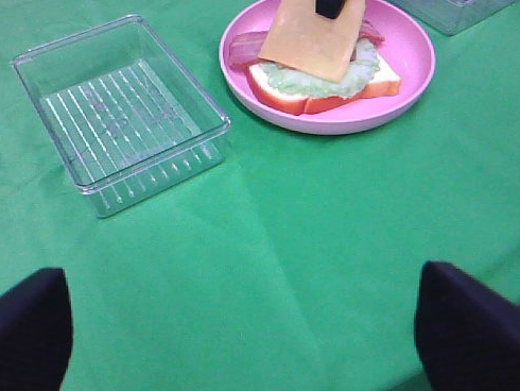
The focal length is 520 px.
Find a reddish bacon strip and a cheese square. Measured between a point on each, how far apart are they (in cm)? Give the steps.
Reddish bacon strip: pixel (245, 46), depth: about 53.3 cm
Cheese square: pixel (311, 43), depth: about 51.6 cm
Gap across the image: about 6.5 cm
Depth gap = 53.3 - 51.6 = 1.7 cm
Straight-line distance = sqrt(gap across the image^2 + depth gap^2) = sqrt(6.5^2 + 1.7^2) = 6.7 cm
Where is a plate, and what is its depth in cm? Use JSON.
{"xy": [408, 49], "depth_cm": 54.0}
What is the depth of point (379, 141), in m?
0.480
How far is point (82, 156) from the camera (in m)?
0.476
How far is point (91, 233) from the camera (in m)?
0.424
